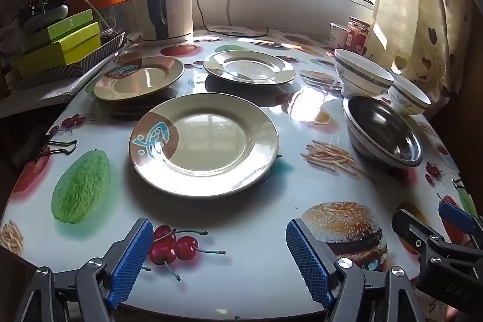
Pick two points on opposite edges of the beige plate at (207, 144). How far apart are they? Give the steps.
True size ≈ 14.4 cm
Opposite edges: (129, 145), (278, 145)
Size in pixels = 278 − 129 = 149 px
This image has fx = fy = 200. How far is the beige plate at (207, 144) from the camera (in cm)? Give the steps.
Distance from the camera = focal length × true size / size in pixels = 200 × 14.4 / 149 = 19.3 cm
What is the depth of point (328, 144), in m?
0.211
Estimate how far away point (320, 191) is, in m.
0.171
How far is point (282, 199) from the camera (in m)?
0.166
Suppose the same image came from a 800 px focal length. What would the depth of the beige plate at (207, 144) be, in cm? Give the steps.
Distance from the camera = focal length × true size / size in pixels = 800 × 14.4 / 149 = 77.3 cm
